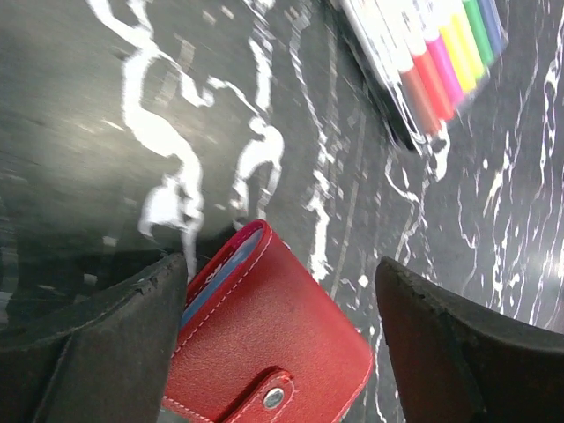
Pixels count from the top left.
Query: Estimate depth: the card holder near (270, 344).
Result: 15.1 cm
Query: Distance of the point at (487, 179) from the lens?
Result: 27.8 cm
Query: How far into the scene is the point at (348, 167), counting from the camera?
Result: 19.4 cm
Query: I need to know: is the point at (49, 253) nearer the camera than the point at (493, 246) is?
Result: yes
Query: Distance of the point at (35, 155) from camera < 6 cm?
Result: no
Query: Tell me whether the point at (51, 363) is closer to the camera than the point at (415, 68).
Result: yes
